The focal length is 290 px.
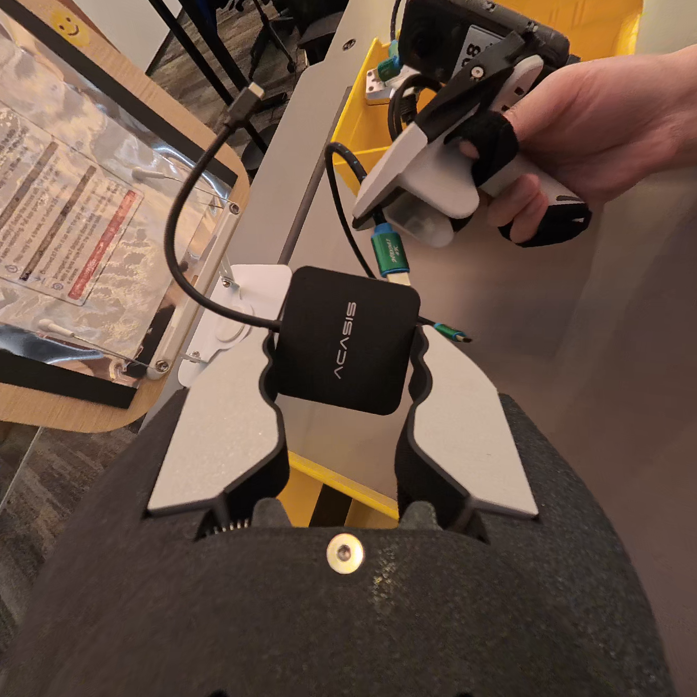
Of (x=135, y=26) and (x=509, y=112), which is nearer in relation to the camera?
(x=509, y=112)

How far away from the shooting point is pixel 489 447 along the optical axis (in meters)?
0.073

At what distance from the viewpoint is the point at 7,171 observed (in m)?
0.231

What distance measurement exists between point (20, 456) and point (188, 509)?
3095mm

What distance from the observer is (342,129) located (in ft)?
1.217

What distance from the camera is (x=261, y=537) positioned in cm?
5.1

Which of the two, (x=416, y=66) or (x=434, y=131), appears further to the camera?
(x=416, y=66)

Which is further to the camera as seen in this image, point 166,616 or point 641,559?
point 641,559

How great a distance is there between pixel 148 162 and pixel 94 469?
2.022 meters

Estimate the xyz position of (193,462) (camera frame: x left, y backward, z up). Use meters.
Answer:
(0.036, -0.068, -0.026)

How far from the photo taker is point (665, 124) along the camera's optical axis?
0.529 ft

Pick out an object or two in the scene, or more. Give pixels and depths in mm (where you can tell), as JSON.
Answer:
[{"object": "yellow bin", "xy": [358, 124], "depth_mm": 395}, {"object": "black square switch", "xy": [345, 362], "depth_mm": 133}, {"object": "green HDMI plug", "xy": [390, 252], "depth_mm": 171}, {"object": "small green connector", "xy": [452, 334]}, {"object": "grey table", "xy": [528, 301], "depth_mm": 303}, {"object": "plastic sheet", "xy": [94, 226], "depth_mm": 267}]

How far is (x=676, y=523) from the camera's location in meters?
0.211

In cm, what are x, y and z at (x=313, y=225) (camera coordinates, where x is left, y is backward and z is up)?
(5.7, -47.9, 20.1)

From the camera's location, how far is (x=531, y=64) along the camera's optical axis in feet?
0.544

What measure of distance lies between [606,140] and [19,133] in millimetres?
422

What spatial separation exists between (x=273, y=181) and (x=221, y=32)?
4342mm

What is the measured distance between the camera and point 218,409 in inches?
3.22
